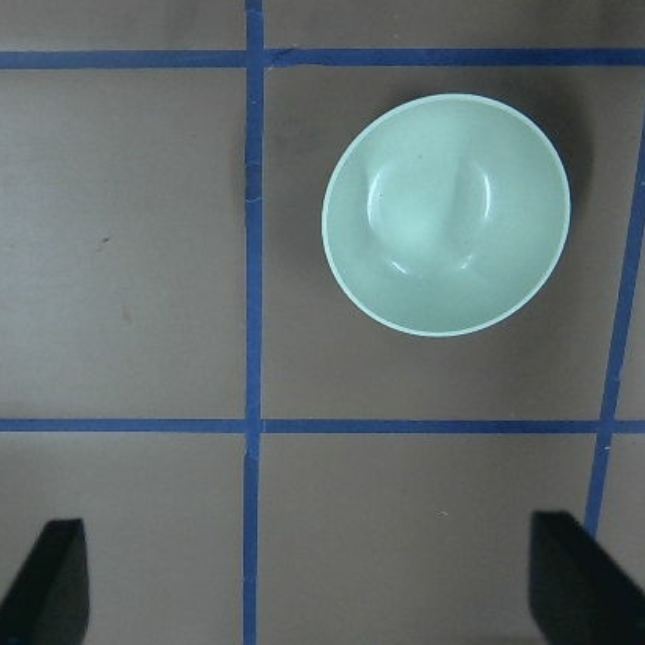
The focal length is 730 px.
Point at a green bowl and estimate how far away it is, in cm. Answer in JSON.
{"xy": [446, 204], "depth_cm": 44.5}
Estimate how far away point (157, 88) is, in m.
0.433
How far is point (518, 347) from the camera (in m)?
0.476
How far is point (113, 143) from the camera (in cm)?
44.2
